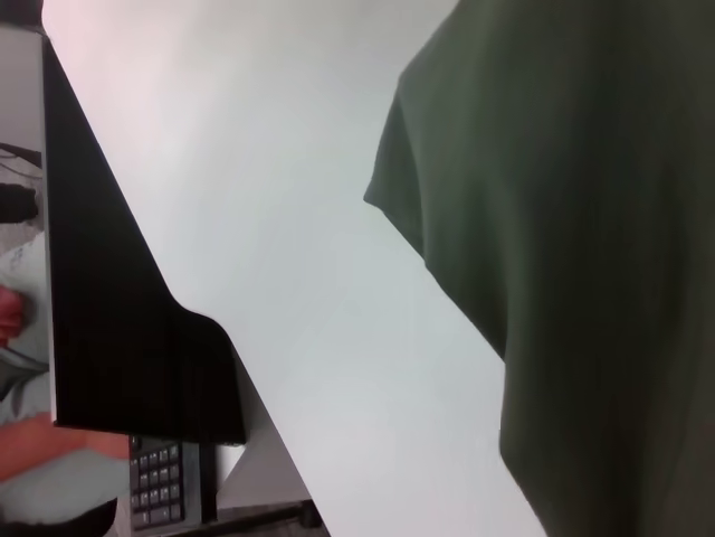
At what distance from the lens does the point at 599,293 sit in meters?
0.20

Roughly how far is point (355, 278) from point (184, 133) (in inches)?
7.23

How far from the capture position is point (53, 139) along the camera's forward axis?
1.847 ft

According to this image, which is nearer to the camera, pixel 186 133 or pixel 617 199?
pixel 617 199

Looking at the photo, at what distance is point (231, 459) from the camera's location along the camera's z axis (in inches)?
25.80

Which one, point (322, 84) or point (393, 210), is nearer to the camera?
point (393, 210)

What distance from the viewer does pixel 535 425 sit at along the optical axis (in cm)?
21.0

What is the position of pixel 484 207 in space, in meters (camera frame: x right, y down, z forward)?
(0.038, -0.020, 0.213)

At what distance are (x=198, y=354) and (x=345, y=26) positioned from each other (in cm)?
37.1

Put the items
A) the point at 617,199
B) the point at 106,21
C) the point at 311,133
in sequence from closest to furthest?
the point at 617,199 < the point at 311,133 < the point at 106,21

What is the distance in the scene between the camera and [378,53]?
33.2 cm

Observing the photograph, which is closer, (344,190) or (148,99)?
(344,190)

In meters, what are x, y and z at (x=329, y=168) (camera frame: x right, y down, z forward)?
(-0.017, -0.052, 0.341)

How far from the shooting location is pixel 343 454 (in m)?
0.30

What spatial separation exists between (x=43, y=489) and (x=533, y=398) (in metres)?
0.89

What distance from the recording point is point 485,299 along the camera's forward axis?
0.22m

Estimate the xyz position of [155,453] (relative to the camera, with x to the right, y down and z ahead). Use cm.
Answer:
(-21.4, 18.8, 70.3)

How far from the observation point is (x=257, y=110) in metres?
0.39

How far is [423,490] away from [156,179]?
0.908 ft

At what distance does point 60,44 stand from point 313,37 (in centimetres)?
32.1

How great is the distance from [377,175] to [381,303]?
0.188ft

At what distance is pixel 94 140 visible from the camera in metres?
0.59

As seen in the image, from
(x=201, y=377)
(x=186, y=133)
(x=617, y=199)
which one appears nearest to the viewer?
(x=617, y=199)
